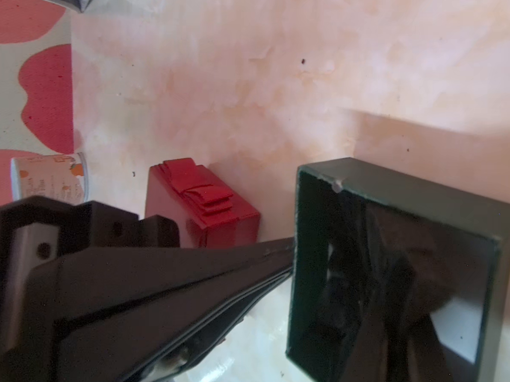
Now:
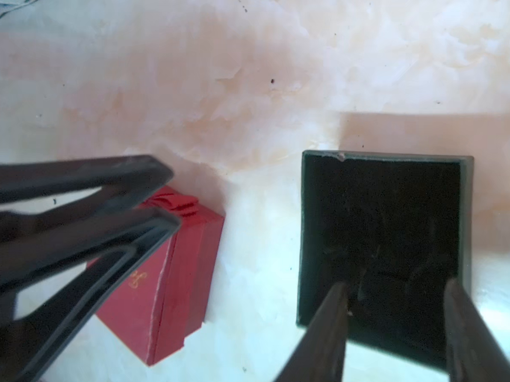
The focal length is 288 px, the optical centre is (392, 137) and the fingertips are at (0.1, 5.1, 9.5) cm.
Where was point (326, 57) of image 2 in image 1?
[363, 29]
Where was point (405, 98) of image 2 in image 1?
[467, 86]
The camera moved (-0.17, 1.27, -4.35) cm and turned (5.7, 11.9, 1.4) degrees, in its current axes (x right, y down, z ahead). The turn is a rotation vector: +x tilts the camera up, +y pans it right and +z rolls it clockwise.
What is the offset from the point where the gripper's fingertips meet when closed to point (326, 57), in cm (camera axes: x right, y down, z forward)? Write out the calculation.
Same point in image 1: (363, 29)
Lens distortion: small
Without the rotation = (363, 29) rotated by (-5.7, -11.9, -1.4) degrees = (300, 58)
Parallax in x = 300 - 326 = -26 px
Pixels from centre = 300 - 392 = -92 px
Depth = (focal length * move right - pixels from centre * move ahead) / parallax = (288 * (-0.17) - (-92) * (-4.35)) / (-26) = (-48.96 - 400.2) / (-26) = -449.16 / (-26) = 17.3 cm
Right of the camera ≈ -4.0 cm
Down from the camera ≈ -4.5 cm
From the fingertips = (right, down, depth) - fingertips = (-4.0, -4.5, 17.3) - (0.1, 5.1, 9.5) = (-4.1, -9.6, 7.8) cm
Between the fingers? no
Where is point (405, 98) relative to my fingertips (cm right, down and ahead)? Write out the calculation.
Same point in image 1: (467, 86)
Lens distortion: small
Without the rotation = (467, 86) rotated by (-5.7, -11.9, -1.4) degrees = (404, 115)
Parallax in y = 115 - 98 = 17 px
Pixels from centre = 115 - 137 = -22 px
Depth = (focal length * move down - pixels from centre * move ahead) / parallax = (288 * 1.27 - (-22) * (-4.35)) / 17 = (365.76 - 95.7) / 17 = 270.06 / 17 = 15.9 cm
Right of the camera ≈ 0.7 cm
Down from the camera ≈ -2.0 cm
From the fingertips = (right, down, depth) - fingertips = (0.7, -2.0, 15.9) - (0.1, 5.1, 9.5) = (0.6, -7.1, 6.4) cm
Between the fingers? no
